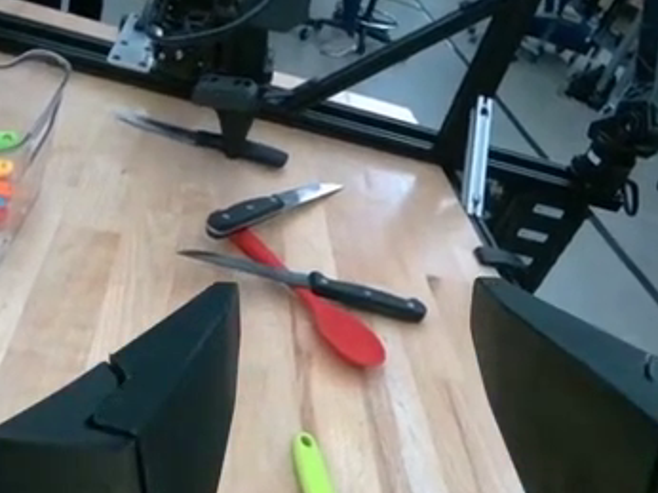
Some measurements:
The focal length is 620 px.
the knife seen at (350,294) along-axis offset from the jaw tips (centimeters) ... 34.4
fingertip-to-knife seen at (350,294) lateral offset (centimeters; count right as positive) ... 3.5
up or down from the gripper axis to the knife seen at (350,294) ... down
